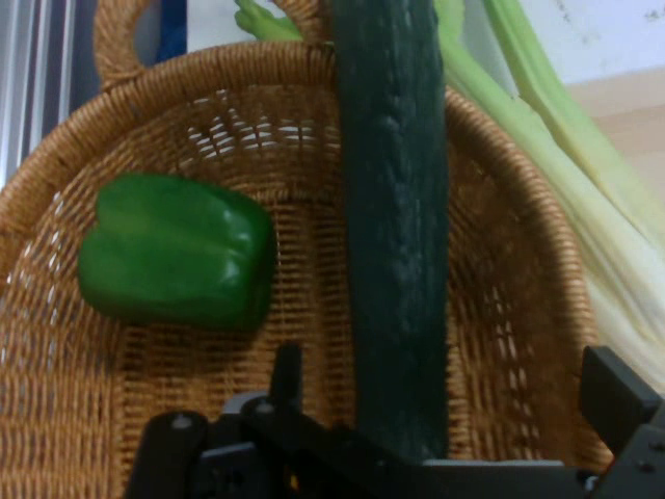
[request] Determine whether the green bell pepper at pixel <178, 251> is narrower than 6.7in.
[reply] Yes.
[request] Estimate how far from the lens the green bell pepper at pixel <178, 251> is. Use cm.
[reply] 26.6cm.
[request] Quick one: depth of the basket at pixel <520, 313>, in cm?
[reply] 26.4cm.
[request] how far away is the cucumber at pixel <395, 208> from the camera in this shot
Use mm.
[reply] 231mm.
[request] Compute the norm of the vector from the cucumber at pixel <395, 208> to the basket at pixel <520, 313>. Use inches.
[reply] 3.0in.
